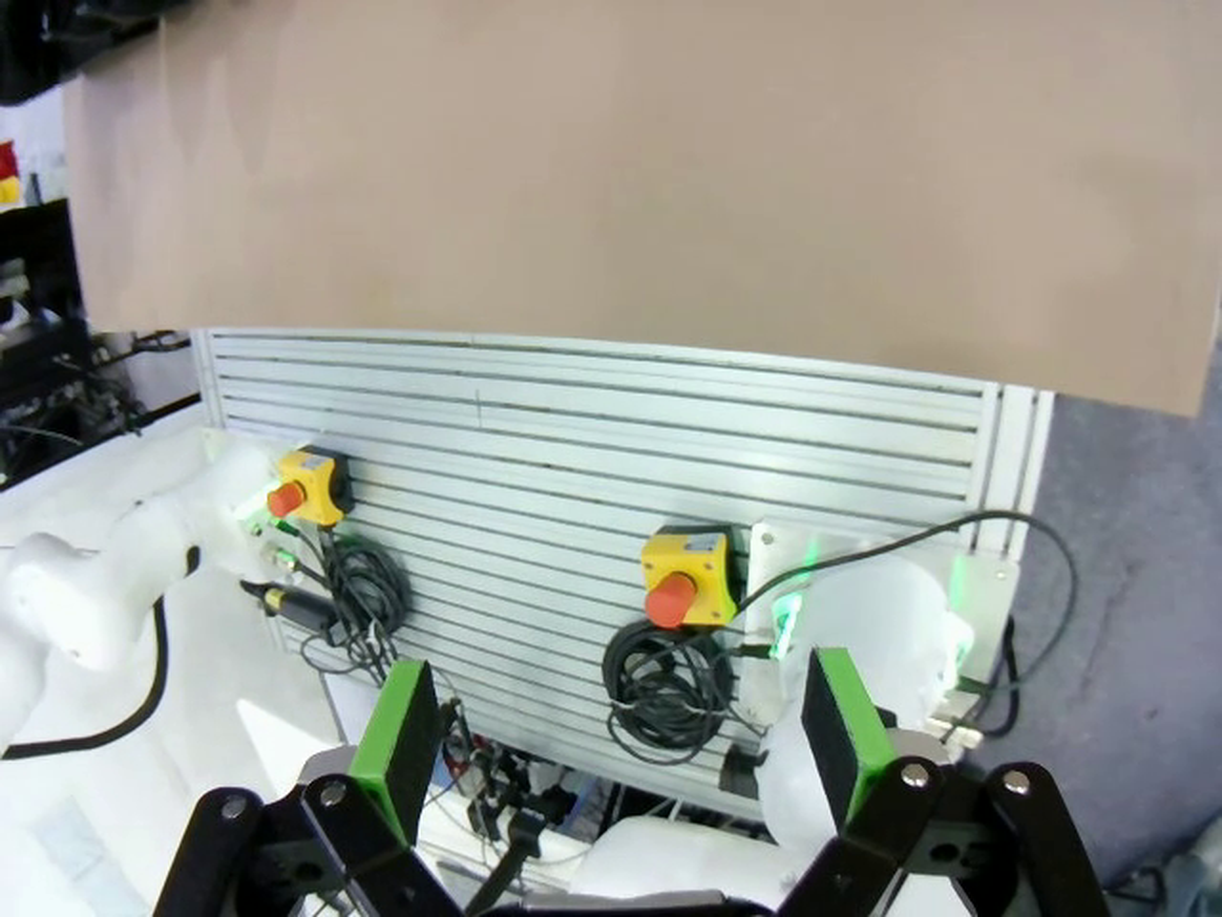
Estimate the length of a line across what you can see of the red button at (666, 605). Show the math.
Actual size ≈ 4.7 cm
Edge pixels: (652, 620), (691, 581)
Size in pixels = √((691 − 652)² + (620 − 581)²) = 55 px
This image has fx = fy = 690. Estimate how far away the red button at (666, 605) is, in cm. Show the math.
Distance from the camera = focal length × actual size / size in pixels = 690 × 4.7 / 55 = 59.0 cm
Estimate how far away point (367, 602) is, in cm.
87.7
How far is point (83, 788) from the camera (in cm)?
82.3
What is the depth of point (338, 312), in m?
0.548
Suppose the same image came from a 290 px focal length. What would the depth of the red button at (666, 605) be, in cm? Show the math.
Distance from the camera = focal length × actual size / size in pixels = 290 × 4.7 / 55 = 24.8 cm
